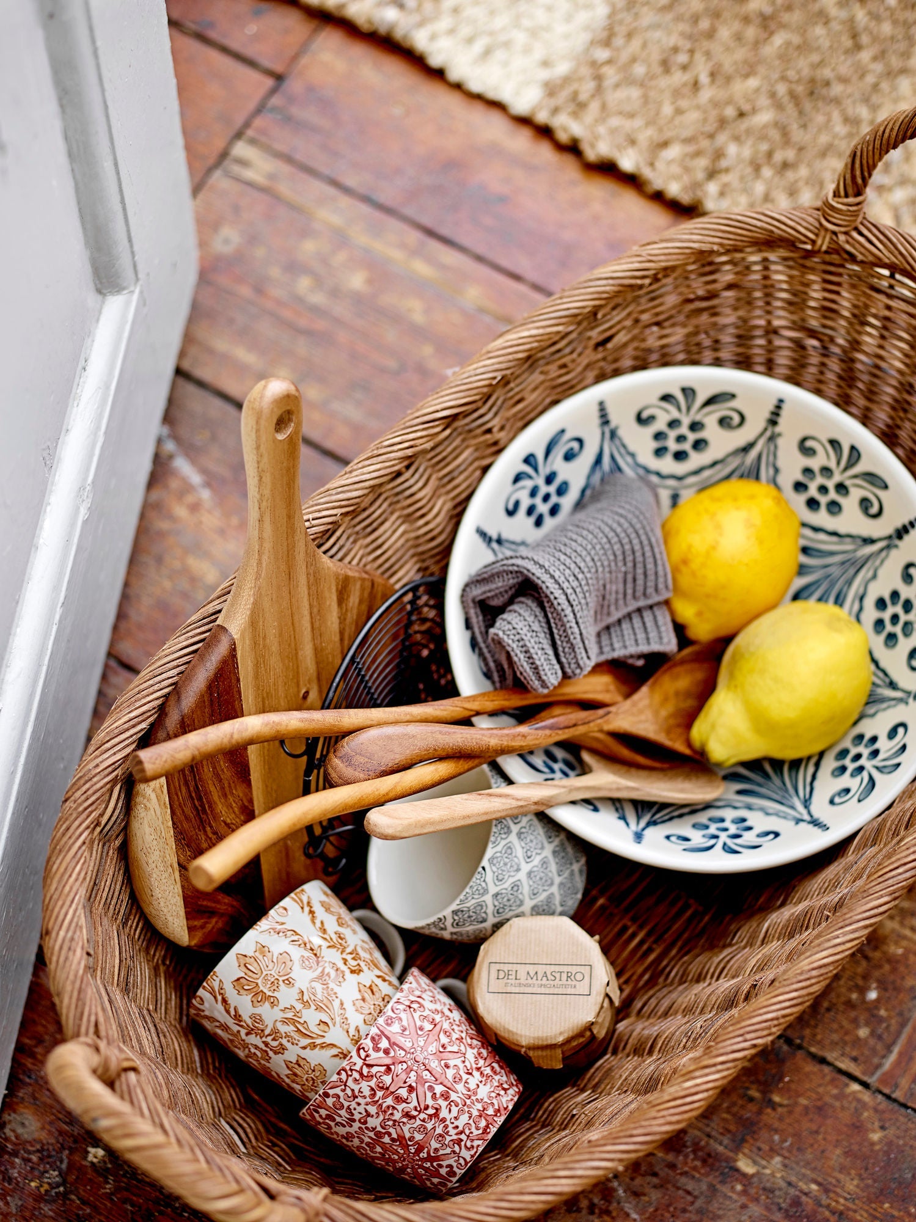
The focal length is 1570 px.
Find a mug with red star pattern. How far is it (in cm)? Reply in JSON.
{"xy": [418, 1090], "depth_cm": 65.1}
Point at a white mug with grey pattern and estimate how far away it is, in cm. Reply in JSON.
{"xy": [476, 870], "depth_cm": 72.7}
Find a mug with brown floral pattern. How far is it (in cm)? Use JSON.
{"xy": [300, 990], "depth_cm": 66.3}
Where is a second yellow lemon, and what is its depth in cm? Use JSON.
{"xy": [729, 556], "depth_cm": 74.6}
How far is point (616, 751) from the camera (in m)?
0.753
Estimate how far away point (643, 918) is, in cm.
77.0
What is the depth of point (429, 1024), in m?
0.666
